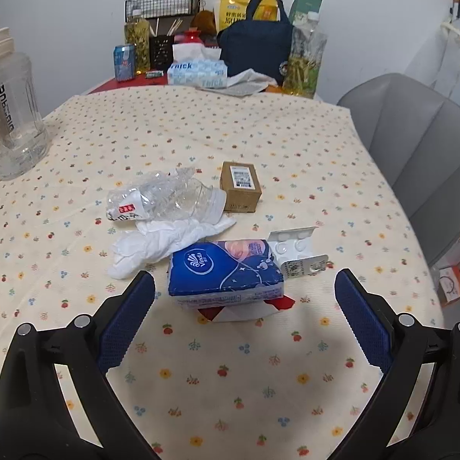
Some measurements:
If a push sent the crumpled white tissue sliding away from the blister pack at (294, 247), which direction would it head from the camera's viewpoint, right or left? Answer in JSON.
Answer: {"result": "left"}
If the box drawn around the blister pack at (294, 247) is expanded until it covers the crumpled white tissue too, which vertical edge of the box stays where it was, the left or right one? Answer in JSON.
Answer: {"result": "right"}
